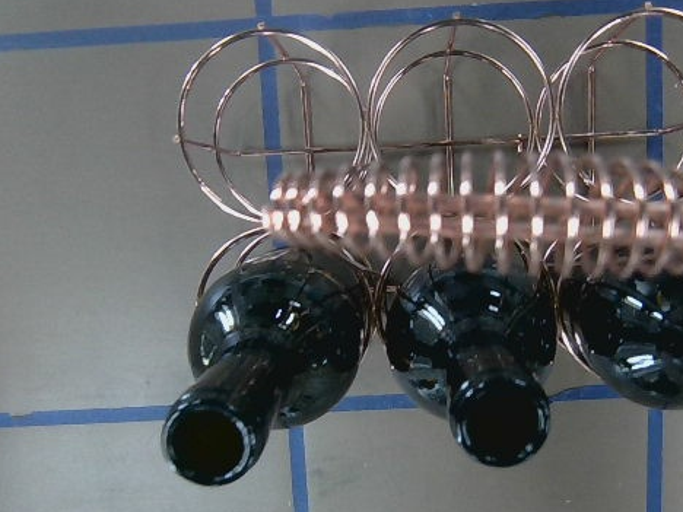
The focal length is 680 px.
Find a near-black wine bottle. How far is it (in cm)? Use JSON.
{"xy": [278, 331], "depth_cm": 25.1}
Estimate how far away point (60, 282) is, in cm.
43.7
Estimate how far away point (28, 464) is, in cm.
45.7
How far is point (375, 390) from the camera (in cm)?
44.7
